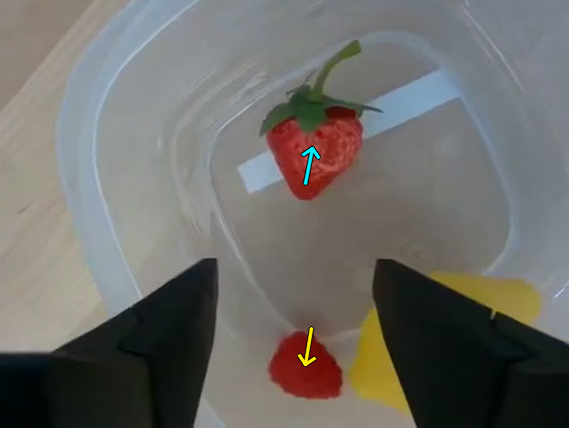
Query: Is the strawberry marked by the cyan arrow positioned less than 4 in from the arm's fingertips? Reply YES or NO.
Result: YES.
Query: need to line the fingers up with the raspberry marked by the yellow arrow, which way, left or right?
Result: right
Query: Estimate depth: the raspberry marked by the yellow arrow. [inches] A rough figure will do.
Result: 6
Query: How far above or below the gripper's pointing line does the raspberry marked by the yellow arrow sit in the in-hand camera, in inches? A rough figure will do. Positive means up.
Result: -2
